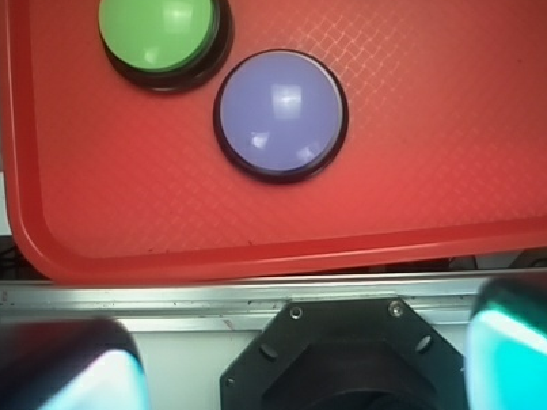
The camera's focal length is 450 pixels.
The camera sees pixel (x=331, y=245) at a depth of 290 millimetres.
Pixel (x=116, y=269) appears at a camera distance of 297 millimetres.
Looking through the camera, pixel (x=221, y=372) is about 292 millimetres away.
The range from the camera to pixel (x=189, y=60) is 276 millimetres.
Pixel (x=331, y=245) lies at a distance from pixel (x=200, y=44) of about 150 millimetres.
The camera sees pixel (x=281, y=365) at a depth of 260 millimetres.
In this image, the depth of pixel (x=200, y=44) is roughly 272 millimetres.
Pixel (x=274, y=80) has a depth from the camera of 270 millimetres.
